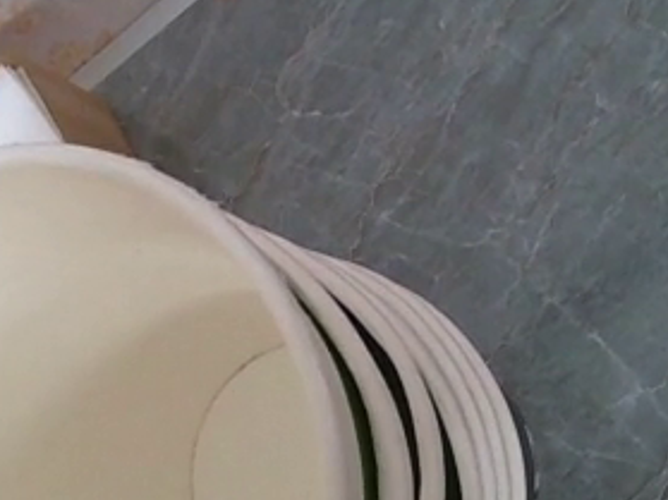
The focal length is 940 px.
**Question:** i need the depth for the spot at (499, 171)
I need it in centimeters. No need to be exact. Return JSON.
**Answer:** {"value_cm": 31}

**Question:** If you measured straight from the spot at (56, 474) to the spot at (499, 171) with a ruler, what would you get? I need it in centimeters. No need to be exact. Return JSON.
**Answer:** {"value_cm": 19}

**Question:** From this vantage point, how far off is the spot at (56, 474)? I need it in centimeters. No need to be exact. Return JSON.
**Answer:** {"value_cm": 16}

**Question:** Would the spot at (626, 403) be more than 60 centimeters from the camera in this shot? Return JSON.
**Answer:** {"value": false}

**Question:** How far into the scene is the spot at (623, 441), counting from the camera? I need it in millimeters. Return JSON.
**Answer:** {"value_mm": 280}

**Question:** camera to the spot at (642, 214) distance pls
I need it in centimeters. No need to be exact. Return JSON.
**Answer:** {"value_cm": 29}

